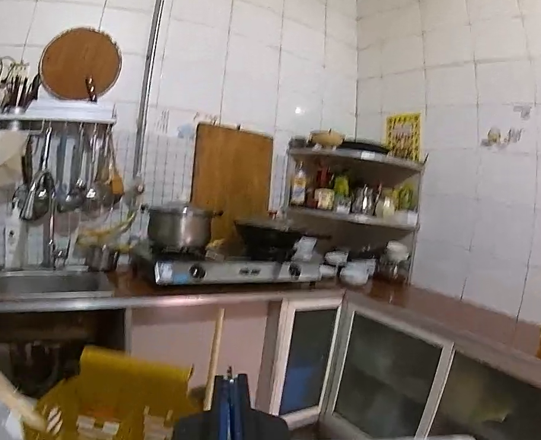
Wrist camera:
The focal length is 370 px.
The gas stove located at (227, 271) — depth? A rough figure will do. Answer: 1.3 m.
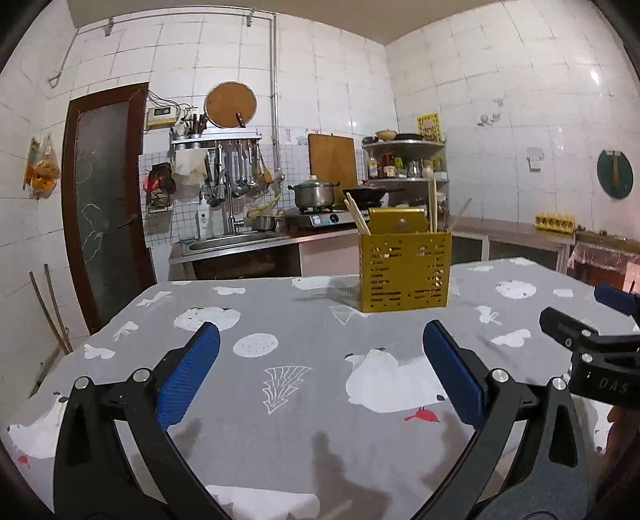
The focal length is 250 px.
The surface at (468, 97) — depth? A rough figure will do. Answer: 1.5 m.
